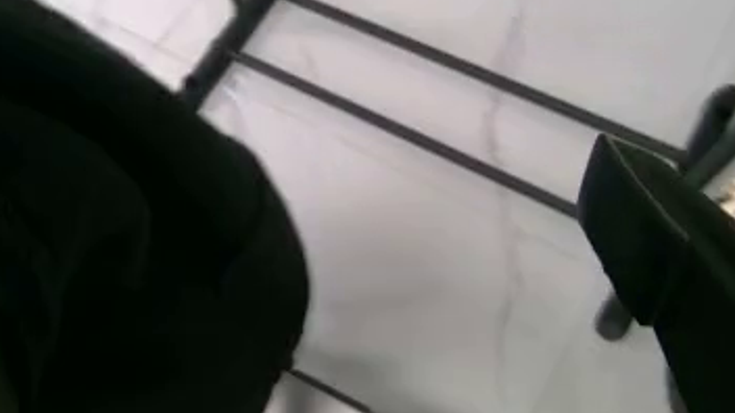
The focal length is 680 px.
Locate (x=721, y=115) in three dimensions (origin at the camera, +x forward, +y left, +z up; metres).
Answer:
(0.992, -0.482, 0.127)

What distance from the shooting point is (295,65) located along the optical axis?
43.09 inches

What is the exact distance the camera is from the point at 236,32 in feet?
3.586

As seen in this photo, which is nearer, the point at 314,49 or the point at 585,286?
the point at 585,286

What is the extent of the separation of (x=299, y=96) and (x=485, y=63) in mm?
293

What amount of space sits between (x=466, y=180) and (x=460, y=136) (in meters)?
0.071

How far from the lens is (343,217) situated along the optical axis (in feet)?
3.298

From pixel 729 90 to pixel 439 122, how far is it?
0.397 metres

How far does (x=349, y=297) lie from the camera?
3.172 ft

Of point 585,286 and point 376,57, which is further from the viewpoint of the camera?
point 376,57

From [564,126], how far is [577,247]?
181mm

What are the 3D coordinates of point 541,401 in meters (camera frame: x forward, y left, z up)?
(0.907, -0.217, -0.248)

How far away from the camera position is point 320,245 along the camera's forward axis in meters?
0.991

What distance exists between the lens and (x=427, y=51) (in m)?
1.076

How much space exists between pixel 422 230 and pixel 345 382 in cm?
23.9

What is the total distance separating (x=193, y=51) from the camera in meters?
1.117

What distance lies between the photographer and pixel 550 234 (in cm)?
97.2

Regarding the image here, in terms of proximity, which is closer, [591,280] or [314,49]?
[591,280]

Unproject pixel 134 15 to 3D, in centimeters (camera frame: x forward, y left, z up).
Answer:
(115.3, 41.5, 34.1)

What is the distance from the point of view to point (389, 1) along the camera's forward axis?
112.0 centimetres

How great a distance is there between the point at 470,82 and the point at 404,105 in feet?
0.351
